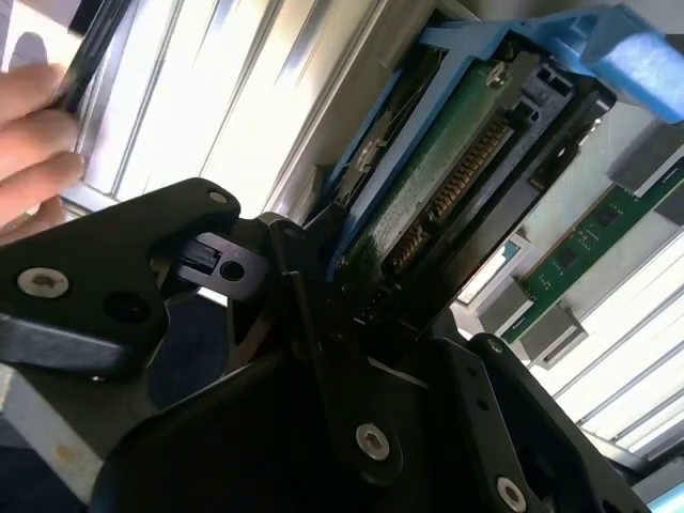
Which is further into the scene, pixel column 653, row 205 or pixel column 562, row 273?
pixel column 562, row 273
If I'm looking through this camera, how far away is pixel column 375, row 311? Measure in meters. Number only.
0.107
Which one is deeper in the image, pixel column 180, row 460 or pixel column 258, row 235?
pixel column 258, row 235
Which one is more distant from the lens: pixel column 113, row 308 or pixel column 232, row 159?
pixel column 232, row 159
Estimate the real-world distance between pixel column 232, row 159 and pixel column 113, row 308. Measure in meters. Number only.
0.180
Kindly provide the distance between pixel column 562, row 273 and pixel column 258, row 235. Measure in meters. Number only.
0.197
